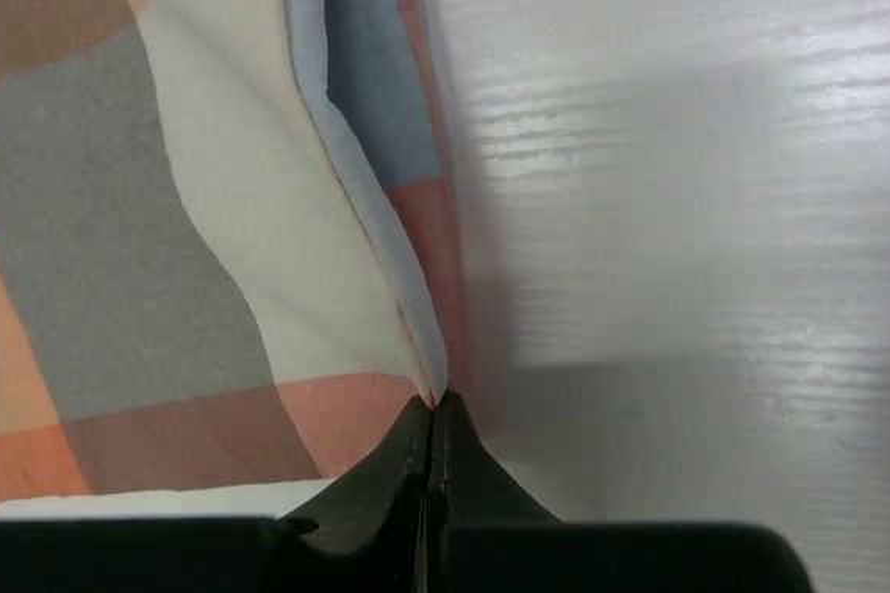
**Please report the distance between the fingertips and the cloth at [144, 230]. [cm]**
approximately 10.4 cm

